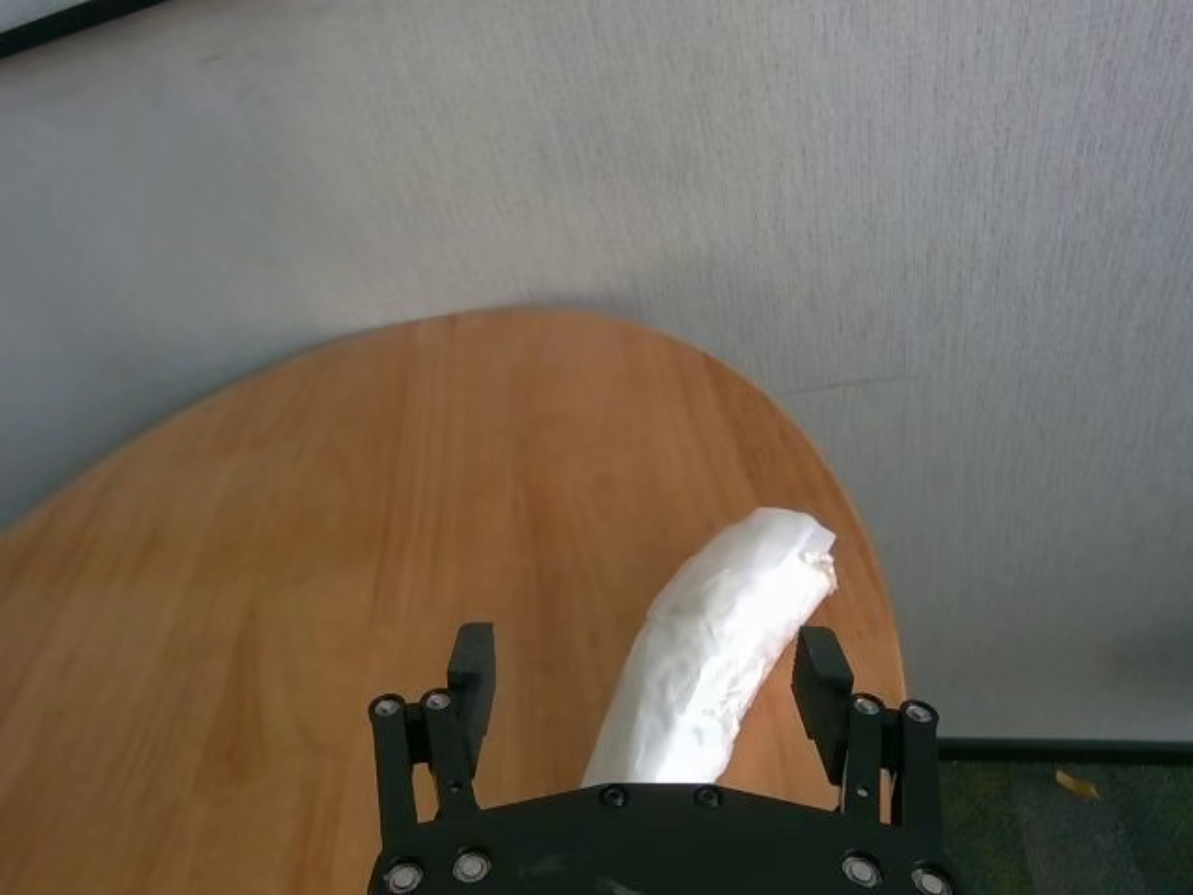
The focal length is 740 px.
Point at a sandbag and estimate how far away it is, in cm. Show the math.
Position in the image: (737, 605)
Edge pixels: (645, 618), (760, 688)
Apparent size = √((760 − 645)² + (688 − 618)²) = 135 px
Real size ≈ 4.7 cm
Depth = focal length × real size ÷ apparent size = 740 × 4.7 ÷ 135 = 25.8 cm
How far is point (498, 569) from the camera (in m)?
0.36
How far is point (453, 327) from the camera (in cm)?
54.4
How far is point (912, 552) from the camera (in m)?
0.68
